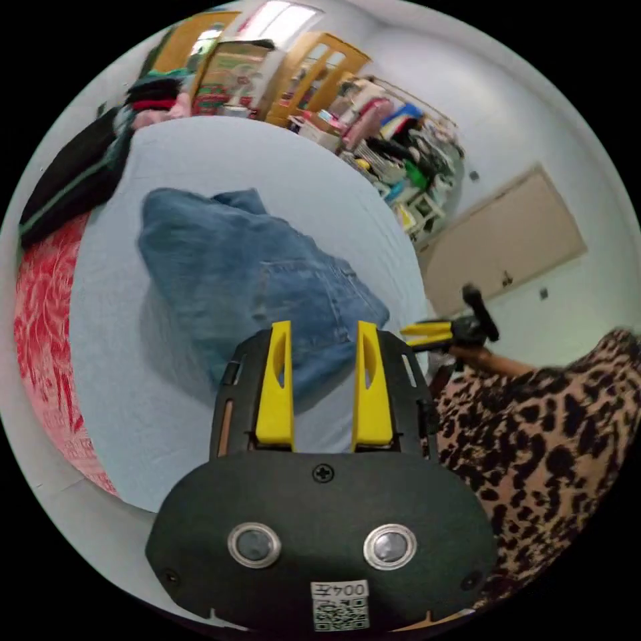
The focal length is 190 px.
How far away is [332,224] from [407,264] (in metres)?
0.386

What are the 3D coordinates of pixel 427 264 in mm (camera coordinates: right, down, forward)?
(1484, -886, 2391)

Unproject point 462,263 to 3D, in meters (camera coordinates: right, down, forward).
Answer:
(1.833, -0.835, 2.023)

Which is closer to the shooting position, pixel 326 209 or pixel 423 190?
pixel 326 209

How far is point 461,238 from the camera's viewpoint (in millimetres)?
1896

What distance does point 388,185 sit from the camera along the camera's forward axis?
155.2 cm

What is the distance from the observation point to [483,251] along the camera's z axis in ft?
5.717

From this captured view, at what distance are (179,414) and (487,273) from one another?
2939 millimetres

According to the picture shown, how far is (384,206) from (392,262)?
1.335 feet

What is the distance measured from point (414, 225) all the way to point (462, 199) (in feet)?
2.716

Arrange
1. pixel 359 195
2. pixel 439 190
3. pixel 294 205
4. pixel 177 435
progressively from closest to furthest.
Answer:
pixel 177 435 < pixel 294 205 < pixel 359 195 < pixel 439 190

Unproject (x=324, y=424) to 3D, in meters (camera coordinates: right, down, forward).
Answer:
(-0.002, 0.198, 0.346)

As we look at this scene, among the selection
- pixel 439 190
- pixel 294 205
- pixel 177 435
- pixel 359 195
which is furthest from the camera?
pixel 439 190

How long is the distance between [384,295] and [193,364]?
1.759 ft

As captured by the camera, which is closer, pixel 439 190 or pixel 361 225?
pixel 361 225

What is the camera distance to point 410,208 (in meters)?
1.859

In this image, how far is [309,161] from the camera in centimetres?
63.1

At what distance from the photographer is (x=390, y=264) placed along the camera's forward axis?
649 millimetres

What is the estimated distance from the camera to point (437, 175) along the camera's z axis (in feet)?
4.628

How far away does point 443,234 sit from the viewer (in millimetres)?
2039

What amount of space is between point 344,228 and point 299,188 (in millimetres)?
210

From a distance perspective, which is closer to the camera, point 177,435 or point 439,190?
point 177,435

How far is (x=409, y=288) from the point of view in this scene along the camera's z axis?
26.86 inches
